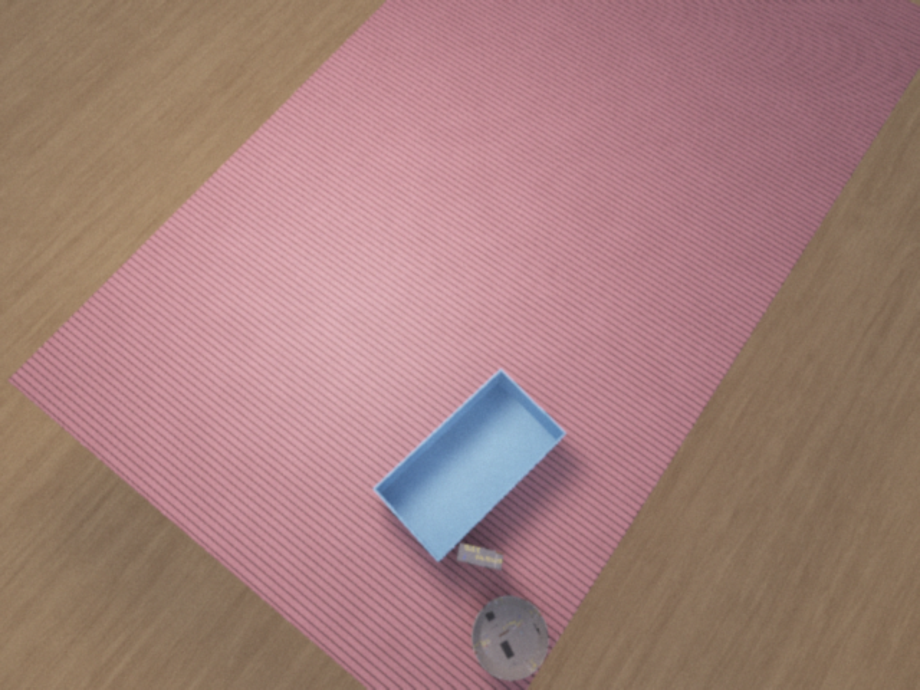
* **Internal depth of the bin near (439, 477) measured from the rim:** 3 inches
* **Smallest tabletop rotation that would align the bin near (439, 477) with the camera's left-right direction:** 44°
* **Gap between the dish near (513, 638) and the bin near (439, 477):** 3 inches
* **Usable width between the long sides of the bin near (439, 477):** 5 inches
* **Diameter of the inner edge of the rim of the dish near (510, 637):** 4 inches
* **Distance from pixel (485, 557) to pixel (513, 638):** 6 inches
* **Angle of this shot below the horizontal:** 72°
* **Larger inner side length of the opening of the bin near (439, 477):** 10 inches
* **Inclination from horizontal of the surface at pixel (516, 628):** 0°
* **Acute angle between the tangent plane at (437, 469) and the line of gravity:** 90°
